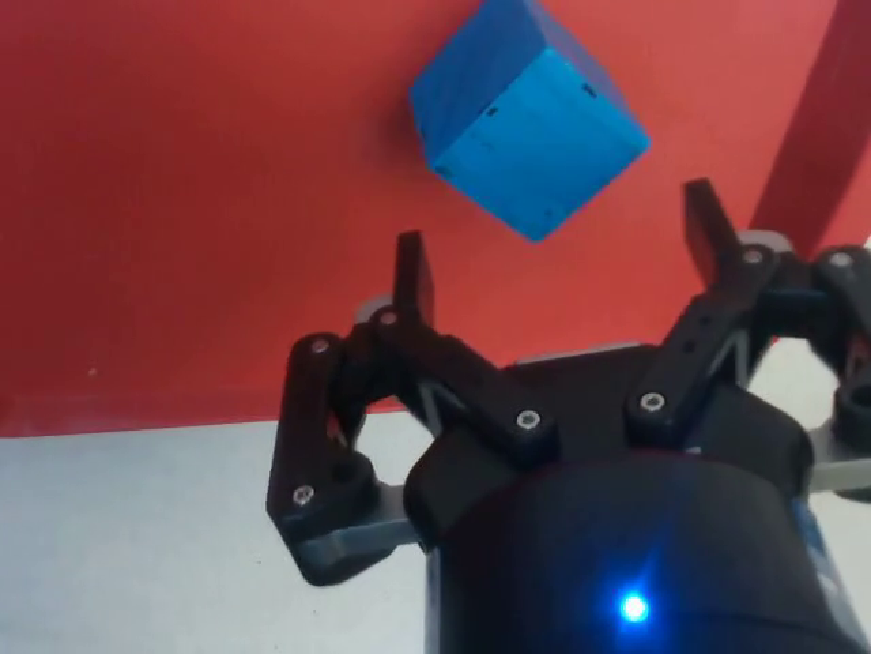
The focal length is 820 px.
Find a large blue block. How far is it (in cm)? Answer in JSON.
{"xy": [527, 120], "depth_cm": 24.4}
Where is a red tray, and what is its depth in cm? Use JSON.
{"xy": [163, 206], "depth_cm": 30.7}
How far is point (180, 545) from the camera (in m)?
0.457
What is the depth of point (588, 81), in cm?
24.2
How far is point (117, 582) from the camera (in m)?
0.475
